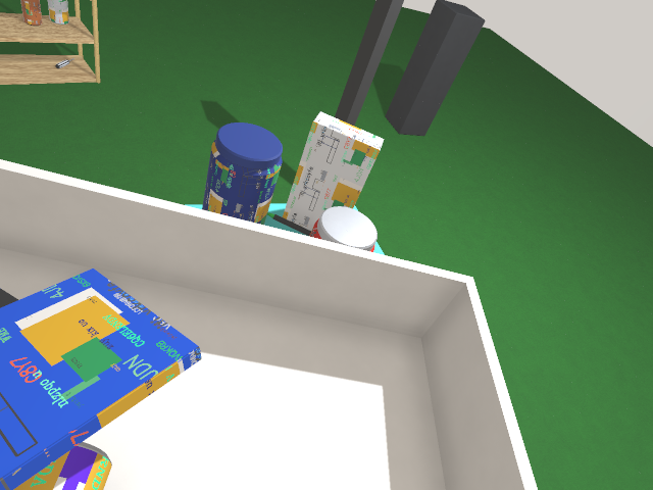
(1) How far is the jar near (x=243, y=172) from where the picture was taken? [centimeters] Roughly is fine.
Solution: 51 cm
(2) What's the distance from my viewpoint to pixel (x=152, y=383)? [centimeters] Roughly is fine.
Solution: 30 cm
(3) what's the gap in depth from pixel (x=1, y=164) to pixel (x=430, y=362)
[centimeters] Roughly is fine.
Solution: 13 cm
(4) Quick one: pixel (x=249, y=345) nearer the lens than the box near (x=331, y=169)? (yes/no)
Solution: yes
